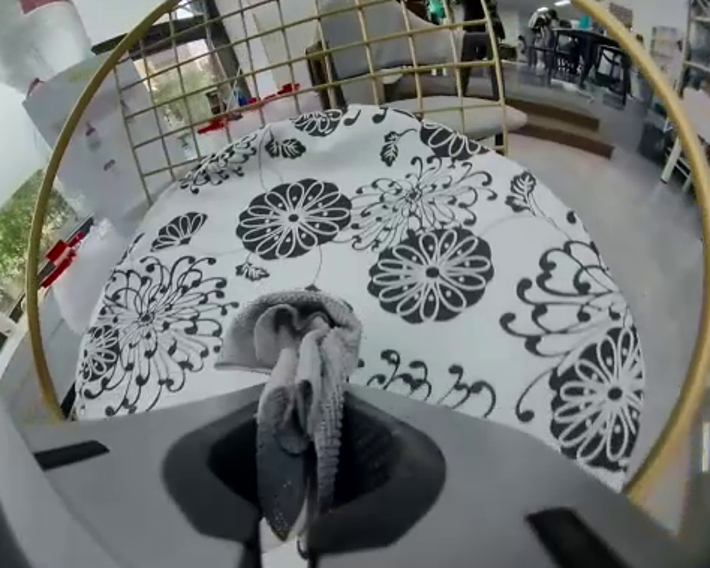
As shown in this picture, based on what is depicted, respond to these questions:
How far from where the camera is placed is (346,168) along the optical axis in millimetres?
196

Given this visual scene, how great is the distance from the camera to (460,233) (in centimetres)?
15.9

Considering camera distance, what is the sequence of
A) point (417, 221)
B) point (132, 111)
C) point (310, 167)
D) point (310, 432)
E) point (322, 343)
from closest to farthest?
point (310, 432)
point (322, 343)
point (417, 221)
point (310, 167)
point (132, 111)

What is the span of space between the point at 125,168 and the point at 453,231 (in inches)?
28.81

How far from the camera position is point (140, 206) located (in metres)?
0.418

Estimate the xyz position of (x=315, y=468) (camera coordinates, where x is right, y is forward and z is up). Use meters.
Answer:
(-0.013, 0.078, -0.075)

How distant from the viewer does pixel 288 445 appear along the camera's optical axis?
0.075 m

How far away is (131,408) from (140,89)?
0.743 meters

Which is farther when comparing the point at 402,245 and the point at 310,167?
the point at 310,167

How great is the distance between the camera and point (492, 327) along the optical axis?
0.129 metres

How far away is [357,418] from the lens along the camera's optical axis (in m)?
0.082

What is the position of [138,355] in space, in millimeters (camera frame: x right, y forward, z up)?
(-169, 129, -62)

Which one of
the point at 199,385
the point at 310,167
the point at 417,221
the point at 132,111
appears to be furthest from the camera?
the point at 132,111

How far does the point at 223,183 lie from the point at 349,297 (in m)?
0.182

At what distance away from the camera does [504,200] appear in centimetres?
15.2

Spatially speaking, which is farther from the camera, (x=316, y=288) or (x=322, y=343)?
(x=316, y=288)

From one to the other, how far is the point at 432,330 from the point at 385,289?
0.135ft

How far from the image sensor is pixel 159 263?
0.174 meters

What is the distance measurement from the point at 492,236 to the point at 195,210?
0.881ft

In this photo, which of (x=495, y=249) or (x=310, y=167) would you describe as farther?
(x=310, y=167)

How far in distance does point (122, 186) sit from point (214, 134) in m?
0.489

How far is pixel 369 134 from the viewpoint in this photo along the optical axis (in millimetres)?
182

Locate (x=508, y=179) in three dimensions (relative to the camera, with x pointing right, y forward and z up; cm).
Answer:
(12.1, 15.3, 7.8)
